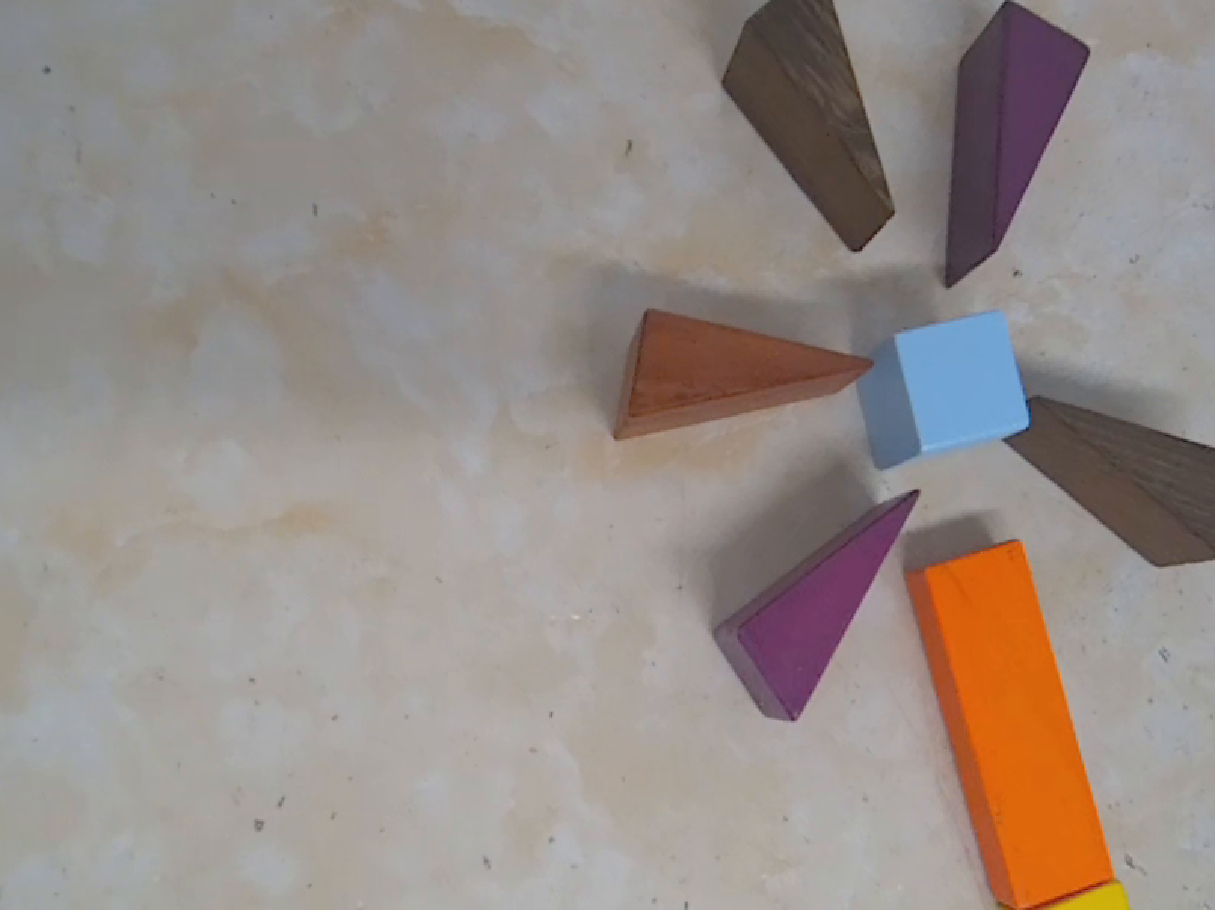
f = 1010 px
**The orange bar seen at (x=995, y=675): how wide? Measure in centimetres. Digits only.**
3.2

